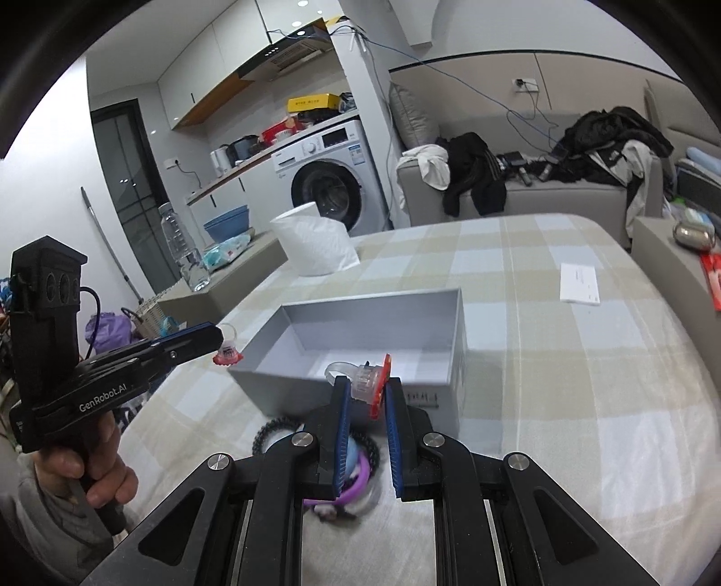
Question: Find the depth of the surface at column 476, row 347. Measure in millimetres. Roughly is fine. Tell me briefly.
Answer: About 239 millimetres from the camera.

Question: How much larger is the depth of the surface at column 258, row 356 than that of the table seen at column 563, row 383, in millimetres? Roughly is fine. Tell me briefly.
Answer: The surface at column 258, row 356 is farther by 73 millimetres.

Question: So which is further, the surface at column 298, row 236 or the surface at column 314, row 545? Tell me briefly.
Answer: The surface at column 298, row 236 is further away.

